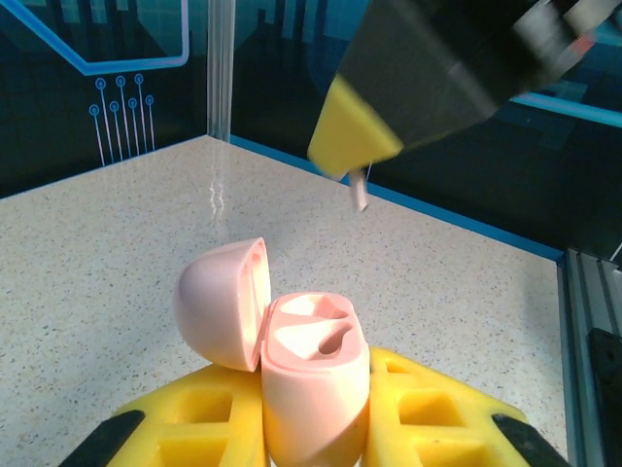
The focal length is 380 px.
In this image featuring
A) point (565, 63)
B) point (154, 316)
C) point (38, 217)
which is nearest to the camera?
point (565, 63)

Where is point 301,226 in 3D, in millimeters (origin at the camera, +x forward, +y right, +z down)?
(560, -14, -10)

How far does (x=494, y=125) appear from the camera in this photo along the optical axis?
0.605m

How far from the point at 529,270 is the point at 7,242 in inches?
26.84

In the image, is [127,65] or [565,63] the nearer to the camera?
[565,63]

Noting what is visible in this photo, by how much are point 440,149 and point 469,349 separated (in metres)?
0.381

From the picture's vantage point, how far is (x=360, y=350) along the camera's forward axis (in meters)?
0.067

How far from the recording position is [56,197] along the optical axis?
530mm

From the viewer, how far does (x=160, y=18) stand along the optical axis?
650mm

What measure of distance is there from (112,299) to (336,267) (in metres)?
0.260

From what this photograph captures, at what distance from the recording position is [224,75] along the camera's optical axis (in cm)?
79.0

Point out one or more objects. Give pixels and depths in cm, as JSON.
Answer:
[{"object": "lid", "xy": [219, 303], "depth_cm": 6.3}, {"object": "pink earbud", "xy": [360, 190], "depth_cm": 17.1}, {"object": "pink charging case", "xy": [316, 374], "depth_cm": 6.1}]

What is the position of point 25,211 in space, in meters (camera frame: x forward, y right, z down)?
(0.493, -0.376, -0.028)

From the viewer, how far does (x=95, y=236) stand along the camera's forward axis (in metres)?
0.470

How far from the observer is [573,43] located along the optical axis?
112 millimetres

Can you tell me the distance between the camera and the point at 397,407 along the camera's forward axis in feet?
0.207

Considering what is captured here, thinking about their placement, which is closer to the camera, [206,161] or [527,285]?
[527,285]

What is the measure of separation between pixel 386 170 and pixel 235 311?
2.279 ft
